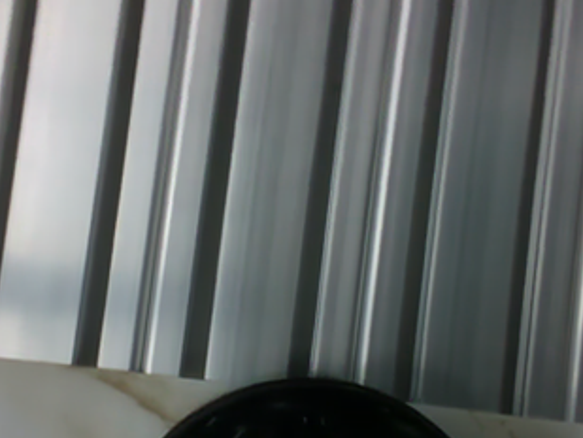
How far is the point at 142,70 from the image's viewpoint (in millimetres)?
323

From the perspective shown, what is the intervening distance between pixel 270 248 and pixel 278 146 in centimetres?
3.9

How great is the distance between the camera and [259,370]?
1.034 feet

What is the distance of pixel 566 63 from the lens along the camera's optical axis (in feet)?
1.10

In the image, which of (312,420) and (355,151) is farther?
(355,151)

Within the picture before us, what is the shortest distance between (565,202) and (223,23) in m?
0.15

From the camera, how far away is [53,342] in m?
0.31

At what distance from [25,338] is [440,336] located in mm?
154

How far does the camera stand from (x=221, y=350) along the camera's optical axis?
0.32m

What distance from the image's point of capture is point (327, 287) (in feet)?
1.05

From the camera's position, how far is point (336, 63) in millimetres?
329

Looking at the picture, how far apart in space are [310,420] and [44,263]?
116 millimetres

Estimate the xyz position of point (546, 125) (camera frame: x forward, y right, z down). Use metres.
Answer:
(0.334, 0.097, -0.036)

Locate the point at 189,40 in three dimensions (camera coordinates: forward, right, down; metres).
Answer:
(0.325, -0.039, -0.068)

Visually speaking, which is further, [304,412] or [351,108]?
[351,108]

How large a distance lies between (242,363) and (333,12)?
0.453ft

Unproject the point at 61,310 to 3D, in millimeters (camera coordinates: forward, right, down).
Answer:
(311, -85, 34)

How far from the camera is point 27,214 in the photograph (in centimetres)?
31.4

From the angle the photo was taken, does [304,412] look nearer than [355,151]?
Yes

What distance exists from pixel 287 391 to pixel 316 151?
98mm

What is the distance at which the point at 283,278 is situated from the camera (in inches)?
12.59
